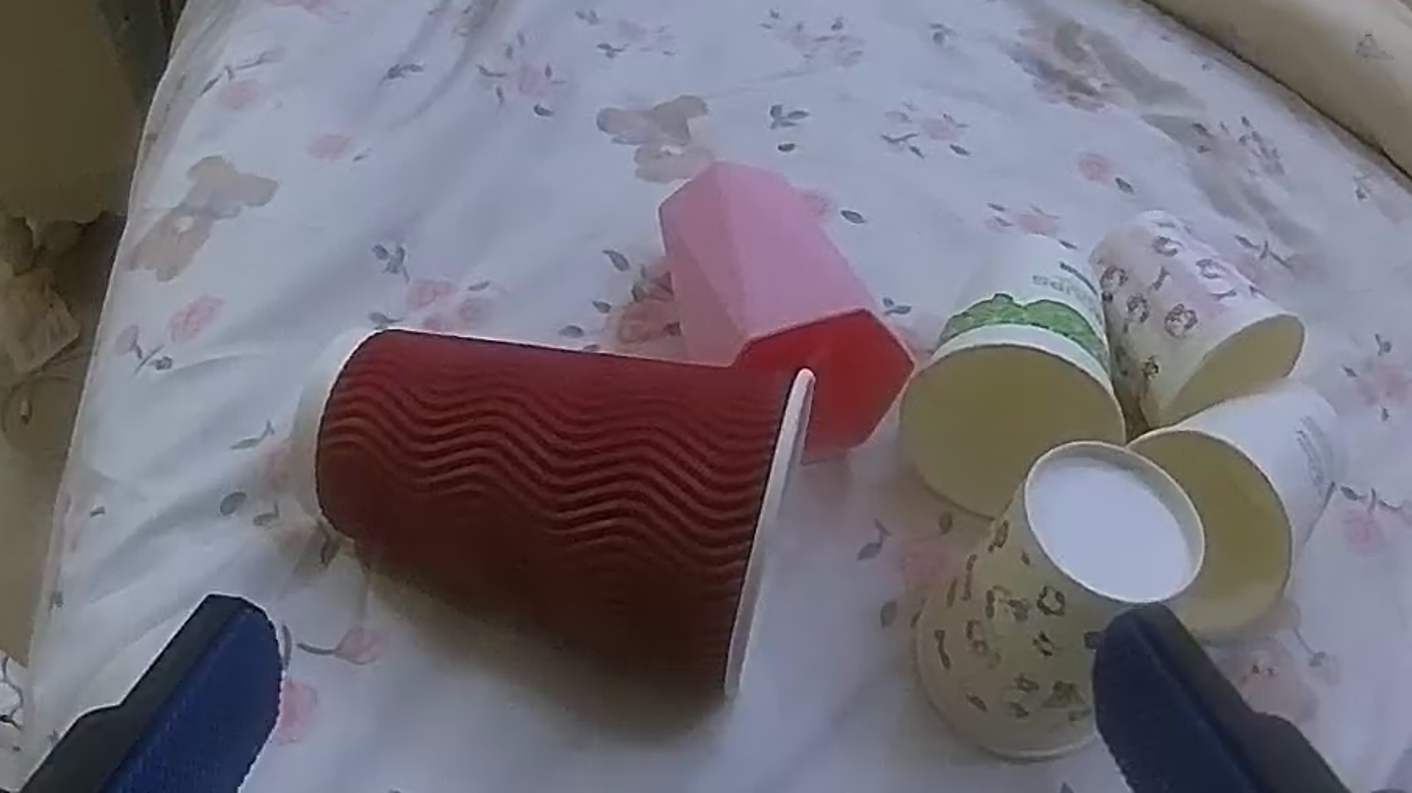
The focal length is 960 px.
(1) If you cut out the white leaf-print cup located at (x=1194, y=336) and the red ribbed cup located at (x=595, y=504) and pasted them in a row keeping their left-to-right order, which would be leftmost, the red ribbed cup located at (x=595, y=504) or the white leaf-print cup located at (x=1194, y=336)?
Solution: the red ribbed cup
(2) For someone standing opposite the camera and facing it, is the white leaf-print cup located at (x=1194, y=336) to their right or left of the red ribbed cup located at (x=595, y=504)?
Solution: left
